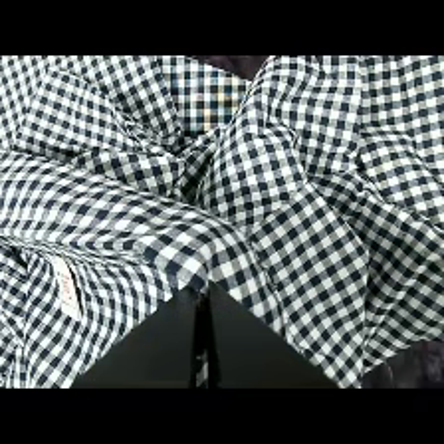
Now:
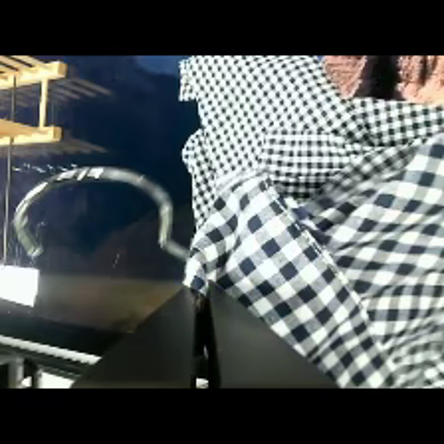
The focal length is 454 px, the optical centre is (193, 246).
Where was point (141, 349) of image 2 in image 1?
on the gripper
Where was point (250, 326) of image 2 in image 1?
on the gripper
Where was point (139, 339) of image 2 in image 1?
on the gripper
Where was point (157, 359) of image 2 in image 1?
on the gripper
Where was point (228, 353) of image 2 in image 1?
on the gripper
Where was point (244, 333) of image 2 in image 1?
on the gripper
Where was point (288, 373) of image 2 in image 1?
on the gripper
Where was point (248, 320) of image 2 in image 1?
on the gripper
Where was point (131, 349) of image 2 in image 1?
on the gripper
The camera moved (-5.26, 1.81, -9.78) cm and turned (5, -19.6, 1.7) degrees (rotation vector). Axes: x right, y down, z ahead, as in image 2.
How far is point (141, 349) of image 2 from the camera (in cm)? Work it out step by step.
Match in image 1: it moves with the camera, so can't triangulate
Depth ≈ 9.8 cm
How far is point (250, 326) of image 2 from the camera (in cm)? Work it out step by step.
Match in image 1: it moves with the camera, so can't triangulate
Depth ≈ 11.2 cm
